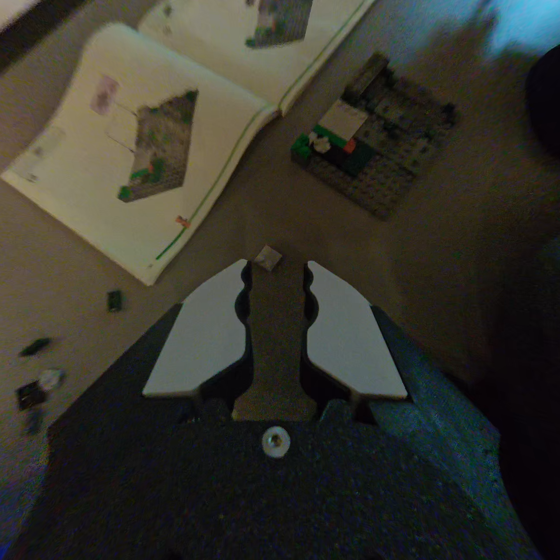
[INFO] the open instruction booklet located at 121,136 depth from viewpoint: 20.9 centimetres
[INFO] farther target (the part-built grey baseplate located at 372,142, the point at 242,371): the part-built grey baseplate located at 372,142
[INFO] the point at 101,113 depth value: 21.1 centimetres
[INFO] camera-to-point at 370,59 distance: 21.2 centimetres
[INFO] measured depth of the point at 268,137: 21.4 centimetres
